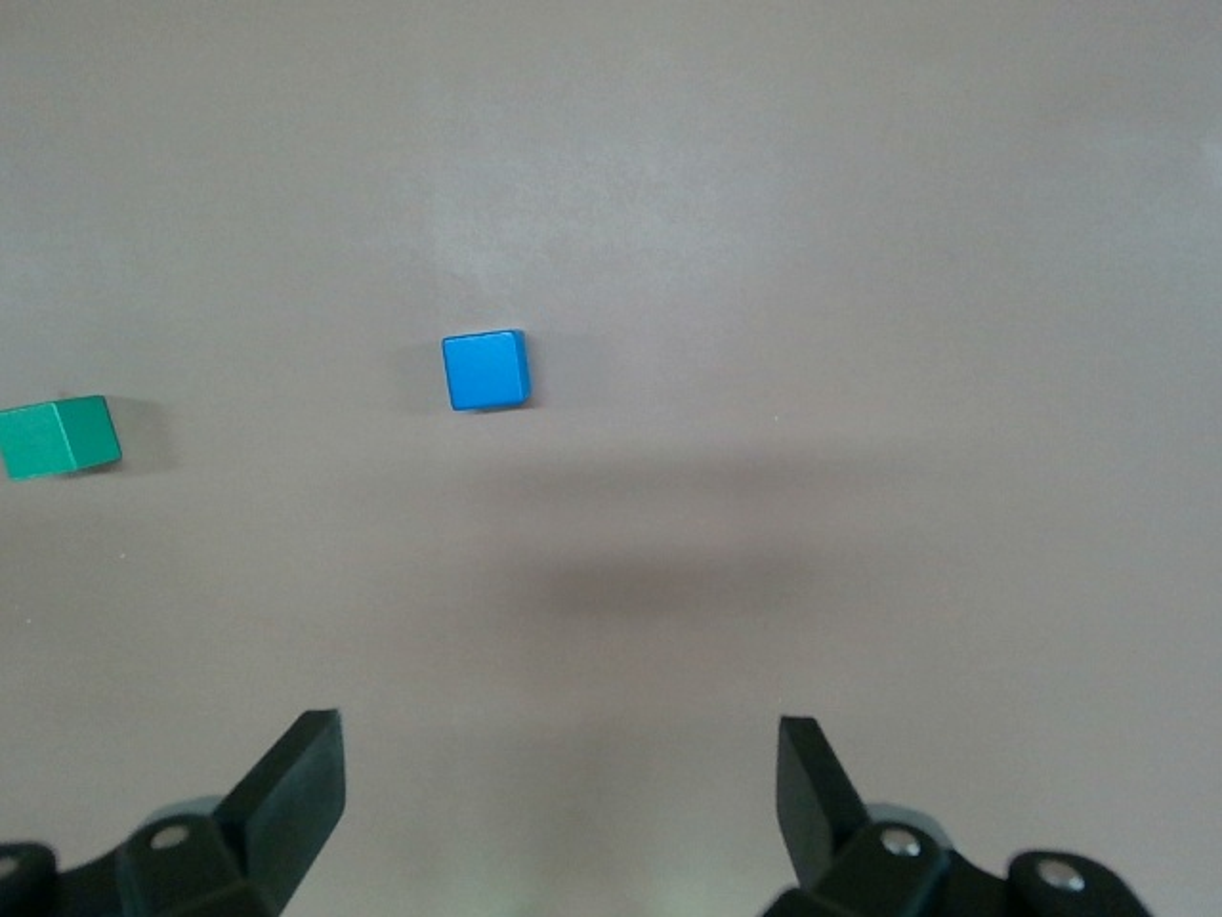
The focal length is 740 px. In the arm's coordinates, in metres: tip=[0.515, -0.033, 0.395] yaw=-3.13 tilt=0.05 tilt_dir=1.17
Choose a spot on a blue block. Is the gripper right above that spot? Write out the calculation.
Blue block: at (485, 363)
Spot straight below the gripper: (606, 456)
Offset right in the image: about -0.079 m
Offset up in the image: about 0.072 m
Image right, in the arm's axes = (cos(yaw), sin(yaw)) = (cos(-3.13), sin(-3.13)) = (-1.000, -0.012)
Image up, in the arm's axes = (-sin(yaw), cos(yaw)) = (0.012, -1.000)
Move = offset right * image right + offset up * image up = -0.079 * (-1.000, -0.012) + 0.072 * (0.012, -1.000) = (0.080, -0.071) m
Goal = tip + move = (0.515, -0.033) + (0.080, -0.071) = (0.595, -0.104) m
Length of the move = sqrt(0.080^2 + (-0.071)^2) = 0.107 m
Lined up (within 0.02 m)? 0.107 >= 0.02, so no
